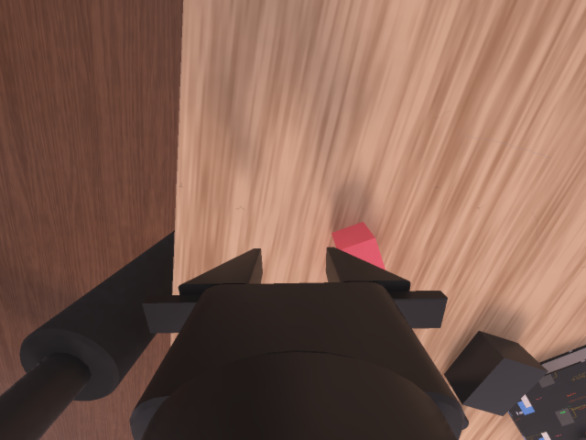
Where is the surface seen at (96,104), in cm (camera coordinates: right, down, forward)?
(-75.2, -44.0, 87.8)

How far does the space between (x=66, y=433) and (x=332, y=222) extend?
2581 millimetres

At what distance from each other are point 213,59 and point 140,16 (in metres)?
0.99

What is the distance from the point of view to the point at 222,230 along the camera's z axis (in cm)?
18.0

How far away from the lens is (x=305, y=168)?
16.2 centimetres

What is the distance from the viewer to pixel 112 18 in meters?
0.79

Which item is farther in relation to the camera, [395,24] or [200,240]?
[200,240]

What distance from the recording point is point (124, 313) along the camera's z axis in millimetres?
234

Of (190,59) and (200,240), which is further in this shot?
(200,240)

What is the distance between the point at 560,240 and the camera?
17.3 centimetres

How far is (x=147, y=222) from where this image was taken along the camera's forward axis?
1033 millimetres

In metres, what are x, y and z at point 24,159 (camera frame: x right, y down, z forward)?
(-1.122, -0.254, 0.957)

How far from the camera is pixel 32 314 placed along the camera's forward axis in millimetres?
1238

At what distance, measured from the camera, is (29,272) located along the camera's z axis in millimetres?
1147

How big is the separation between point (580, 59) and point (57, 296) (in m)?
1.82

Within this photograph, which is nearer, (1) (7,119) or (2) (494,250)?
(2) (494,250)

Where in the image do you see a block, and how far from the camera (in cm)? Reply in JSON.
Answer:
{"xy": [359, 244], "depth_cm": 14.7}

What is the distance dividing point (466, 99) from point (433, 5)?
2.21 inches
